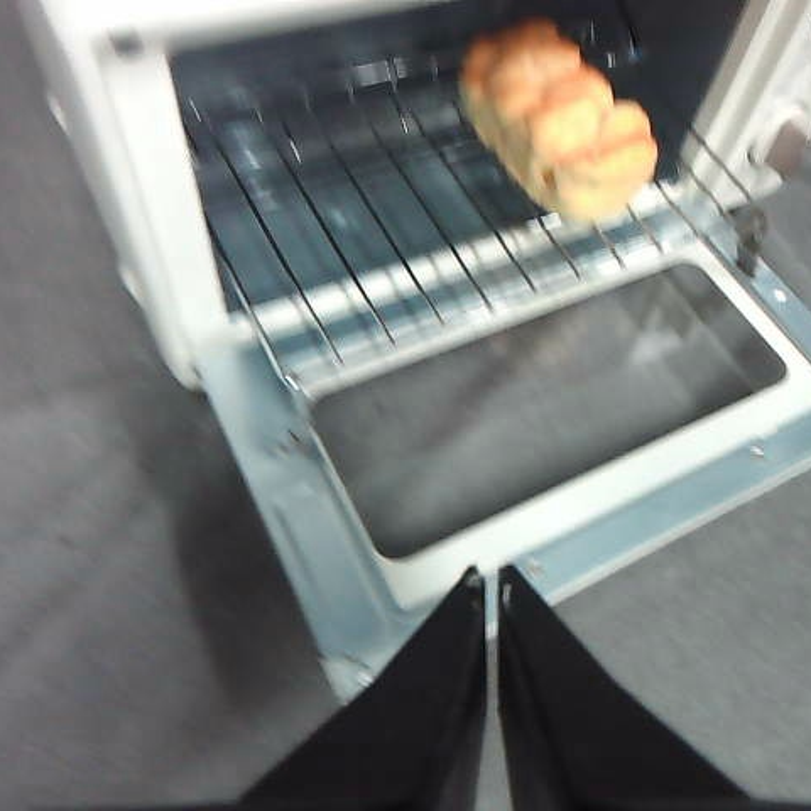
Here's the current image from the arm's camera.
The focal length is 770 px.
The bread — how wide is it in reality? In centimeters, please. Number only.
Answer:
5.9
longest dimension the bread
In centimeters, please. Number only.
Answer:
10.4
